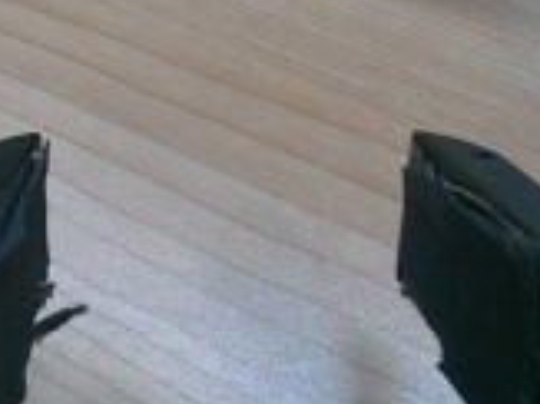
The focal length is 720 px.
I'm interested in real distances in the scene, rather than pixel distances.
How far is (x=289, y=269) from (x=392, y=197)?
1.06 inches

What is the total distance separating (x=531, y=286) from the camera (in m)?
0.076

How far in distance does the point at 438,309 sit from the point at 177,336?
0.191 ft

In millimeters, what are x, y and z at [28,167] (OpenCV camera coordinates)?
(-29, -4, 85)

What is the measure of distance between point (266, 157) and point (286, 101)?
16mm

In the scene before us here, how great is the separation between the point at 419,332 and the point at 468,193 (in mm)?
58

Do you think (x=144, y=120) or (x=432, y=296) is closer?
(x=432, y=296)

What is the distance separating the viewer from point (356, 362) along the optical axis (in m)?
0.136

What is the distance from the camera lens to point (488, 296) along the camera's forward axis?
8.3cm

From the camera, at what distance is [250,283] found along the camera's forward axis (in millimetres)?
143

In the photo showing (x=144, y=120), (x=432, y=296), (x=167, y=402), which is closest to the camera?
(x=432, y=296)

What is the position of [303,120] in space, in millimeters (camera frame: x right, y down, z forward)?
(7, -18, 162)

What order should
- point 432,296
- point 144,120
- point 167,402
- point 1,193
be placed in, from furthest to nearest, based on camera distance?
point 144,120 → point 167,402 → point 432,296 → point 1,193

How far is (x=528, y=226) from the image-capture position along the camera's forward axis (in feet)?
0.257

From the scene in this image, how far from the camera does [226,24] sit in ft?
0.578

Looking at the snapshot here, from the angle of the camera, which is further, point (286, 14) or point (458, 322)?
point (286, 14)

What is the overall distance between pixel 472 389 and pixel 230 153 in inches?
3.22

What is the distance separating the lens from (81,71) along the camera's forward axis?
0.554 feet

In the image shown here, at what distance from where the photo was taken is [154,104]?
0.164 meters

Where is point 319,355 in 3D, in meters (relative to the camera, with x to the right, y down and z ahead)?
(0.008, 0.028, 0.136)

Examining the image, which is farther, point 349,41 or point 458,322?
point 349,41

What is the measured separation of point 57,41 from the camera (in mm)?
173
